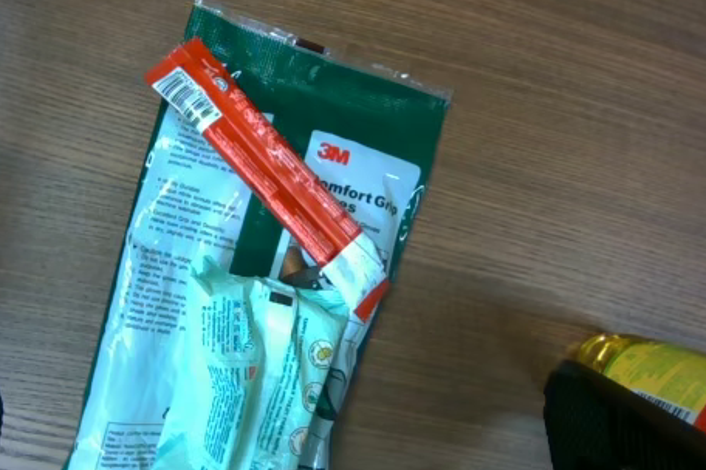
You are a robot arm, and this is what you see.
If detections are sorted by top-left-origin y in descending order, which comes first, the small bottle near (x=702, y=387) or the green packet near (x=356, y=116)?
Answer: The small bottle
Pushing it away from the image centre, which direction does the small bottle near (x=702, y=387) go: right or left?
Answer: Right
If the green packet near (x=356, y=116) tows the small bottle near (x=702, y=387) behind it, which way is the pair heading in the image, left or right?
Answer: Left
